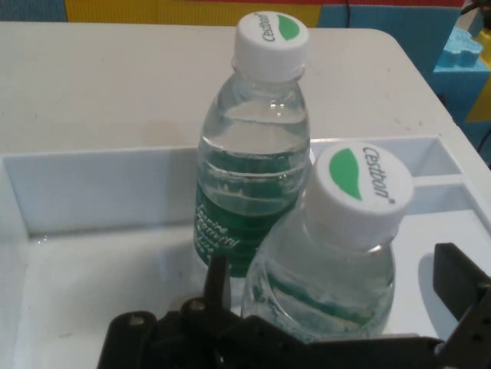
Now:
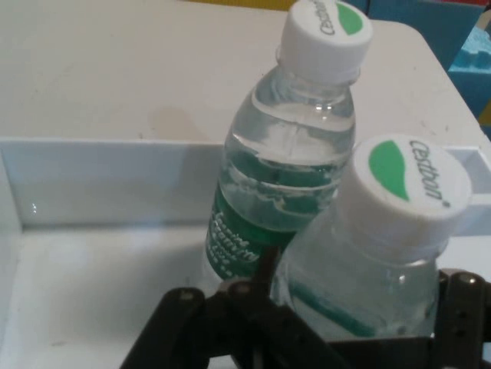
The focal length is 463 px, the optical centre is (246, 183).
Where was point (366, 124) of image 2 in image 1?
[343, 125]
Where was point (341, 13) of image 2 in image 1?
[281, 23]
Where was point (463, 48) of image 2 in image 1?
[446, 48]
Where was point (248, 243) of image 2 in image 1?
[226, 229]
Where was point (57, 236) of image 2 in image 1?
[60, 242]
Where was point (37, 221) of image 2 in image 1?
[42, 230]
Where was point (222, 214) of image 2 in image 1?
[202, 206]
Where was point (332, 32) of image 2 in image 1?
[273, 39]
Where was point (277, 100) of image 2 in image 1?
[238, 102]
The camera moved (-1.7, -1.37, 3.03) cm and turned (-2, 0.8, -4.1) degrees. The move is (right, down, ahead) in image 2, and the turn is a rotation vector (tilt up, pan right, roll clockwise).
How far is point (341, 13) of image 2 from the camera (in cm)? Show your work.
Same point in image 1: (281, 23)
Lens distortion: small
With the camera's turn undone = (281, 23) rotated by (2, -0.8, 4.1) degrees = (287, 8)
Shift in x = 287 - 341 = -54 px
Pixels from centre = 287 - 246 = 41 px
Depth = (focal length · move right - pixels from centre · move ahead) / shift = (463 · (-1.7) - 41 · 3.03) / (-54) = (-787.1 - 124.23) / (-54) = -911.33 / (-54) = 16.9 cm
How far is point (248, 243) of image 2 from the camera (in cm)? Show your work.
Same point in image 1: (226, 229)
Lens distortion: small
With the camera's turn undone = (226, 229) rotated by (2, -0.8, 4.1) degrees = (217, 211)
Shift in y = 211 - 243 = -32 px
Pixels from centre = 211 - 183 = 28 px
Depth = (focal length · move down - pixels from centre · move ahead) / shift = (463 · (-1.37) - 28 · 3.03) / (-32) = (-634.31 - 84.84) / (-32) = -719.15 / (-32) = 22.5 cm
